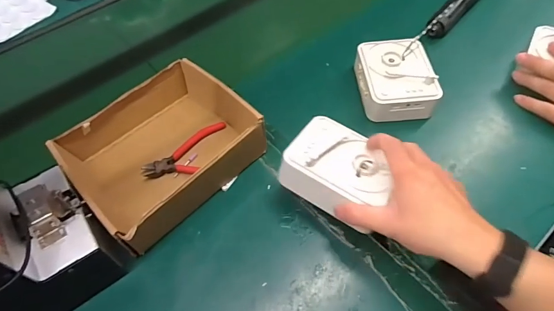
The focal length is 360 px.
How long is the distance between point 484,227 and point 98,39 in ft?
2.695

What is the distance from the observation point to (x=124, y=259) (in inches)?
16.57

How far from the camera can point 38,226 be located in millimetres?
346

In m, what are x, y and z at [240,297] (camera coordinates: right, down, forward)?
(-0.040, 0.155, 0.398)

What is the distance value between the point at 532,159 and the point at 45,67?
2.840ft

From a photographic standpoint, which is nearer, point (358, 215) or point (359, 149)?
point (358, 215)

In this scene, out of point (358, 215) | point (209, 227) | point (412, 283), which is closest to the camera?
point (358, 215)

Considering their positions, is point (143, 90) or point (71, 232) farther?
point (143, 90)

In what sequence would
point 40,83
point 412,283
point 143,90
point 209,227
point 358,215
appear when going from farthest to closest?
point 40,83 → point 143,90 → point 209,227 → point 412,283 → point 358,215

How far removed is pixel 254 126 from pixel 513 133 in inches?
14.23

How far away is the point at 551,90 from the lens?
1.606 feet

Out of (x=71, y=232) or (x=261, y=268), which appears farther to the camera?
(x=261, y=268)

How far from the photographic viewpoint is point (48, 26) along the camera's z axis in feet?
2.394

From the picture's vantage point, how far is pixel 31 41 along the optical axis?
2.335 ft

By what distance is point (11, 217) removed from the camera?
362 mm

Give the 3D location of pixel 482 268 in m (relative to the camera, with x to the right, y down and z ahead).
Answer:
(0.168, 0.093, 0.298)

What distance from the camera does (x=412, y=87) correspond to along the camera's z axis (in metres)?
0.503

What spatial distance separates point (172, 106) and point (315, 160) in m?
0.267

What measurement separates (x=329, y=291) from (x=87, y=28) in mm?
742

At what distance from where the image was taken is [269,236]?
440 mm

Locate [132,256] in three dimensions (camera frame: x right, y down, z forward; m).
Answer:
(-0.172, 0.119, 0.430)

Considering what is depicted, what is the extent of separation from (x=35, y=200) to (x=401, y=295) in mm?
389

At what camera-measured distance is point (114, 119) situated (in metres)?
0.508
